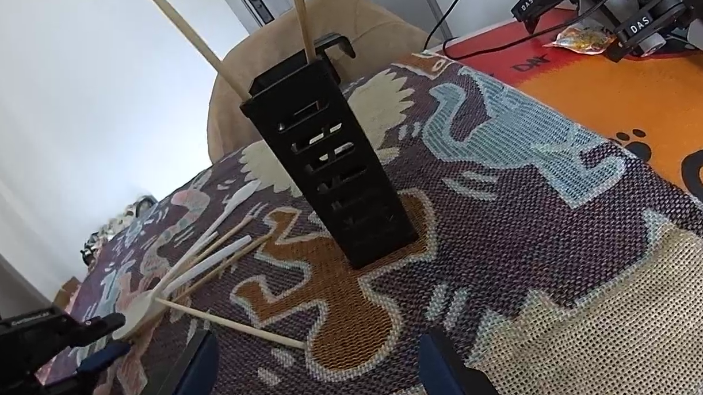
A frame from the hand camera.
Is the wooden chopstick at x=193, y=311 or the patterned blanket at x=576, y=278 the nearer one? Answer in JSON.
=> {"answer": "patterned blanket"}
